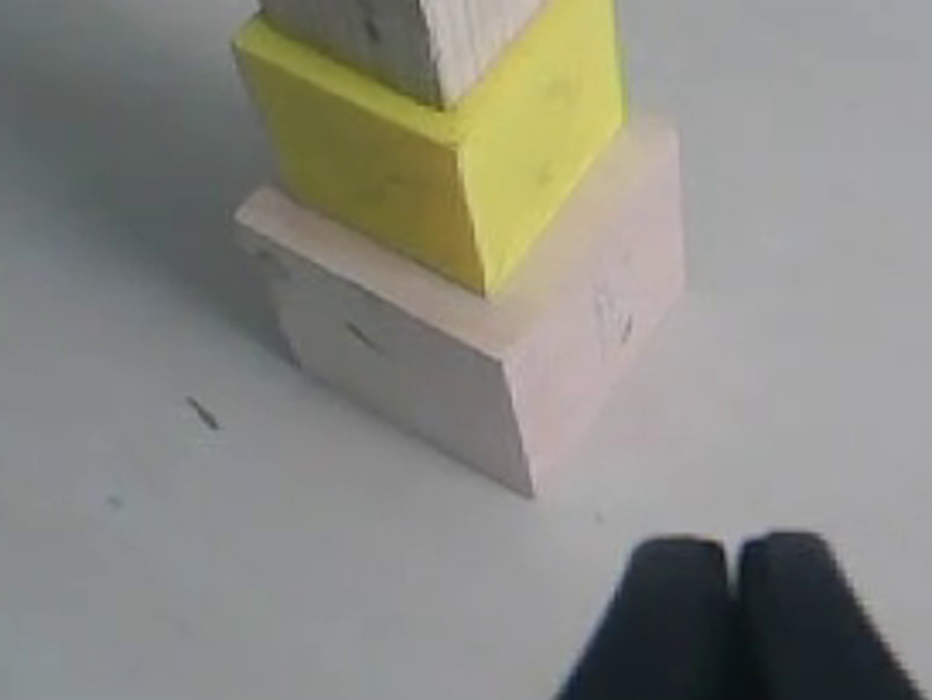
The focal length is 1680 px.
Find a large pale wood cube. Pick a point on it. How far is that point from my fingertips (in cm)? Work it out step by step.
Where the fingertips would meet: pixel (733, 667), depth ~ 12.0 cm
Large pale wood cube: pixel (500, 380), depth ~ 39.8 cm
Ahead = object depth - fingertip depth = 39.8 - 12.0 = 27.8 cm
Right of the fingertips ~ -5.2 cm
Down from the fingertips ~ 1.0 cm
Distance = sqrt(ahead**2 + right**2 + down**2) = sqrt(27.8**2 + (-5.2)**2 + 1.0**2) = 28.3 cm
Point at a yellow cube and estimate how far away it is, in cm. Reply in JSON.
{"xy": [455, 189], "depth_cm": 36.1}
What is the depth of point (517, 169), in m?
0.378
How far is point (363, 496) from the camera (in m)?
0.457
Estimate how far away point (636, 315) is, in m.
0.461
